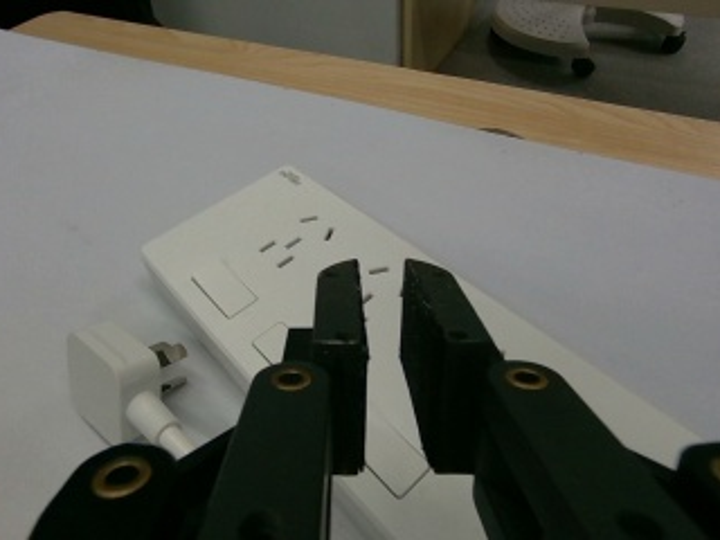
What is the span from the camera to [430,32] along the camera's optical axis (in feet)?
4.989

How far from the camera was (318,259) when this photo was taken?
20.0 centimetres

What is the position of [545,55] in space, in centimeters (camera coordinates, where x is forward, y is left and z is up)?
(159.4, -59.6, 69.3)

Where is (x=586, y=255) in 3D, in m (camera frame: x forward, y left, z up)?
(0.228, -0.103, 0.007)

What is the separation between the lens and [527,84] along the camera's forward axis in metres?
1.571

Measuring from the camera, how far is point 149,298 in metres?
0.223

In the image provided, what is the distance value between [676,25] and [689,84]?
28.1cm

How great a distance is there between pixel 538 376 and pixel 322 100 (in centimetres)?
29.8

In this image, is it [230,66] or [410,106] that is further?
[230,66]

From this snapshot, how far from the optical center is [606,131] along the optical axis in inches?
12.93

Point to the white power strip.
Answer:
(313,264)

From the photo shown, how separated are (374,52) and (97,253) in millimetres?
1343

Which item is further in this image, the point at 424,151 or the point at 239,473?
the point at 424,151

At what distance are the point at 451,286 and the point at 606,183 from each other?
20.7 cm

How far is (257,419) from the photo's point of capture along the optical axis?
6.3 centimetres

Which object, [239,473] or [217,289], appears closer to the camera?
[239,473]

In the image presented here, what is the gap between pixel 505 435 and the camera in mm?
65

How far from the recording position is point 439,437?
0.081 metres
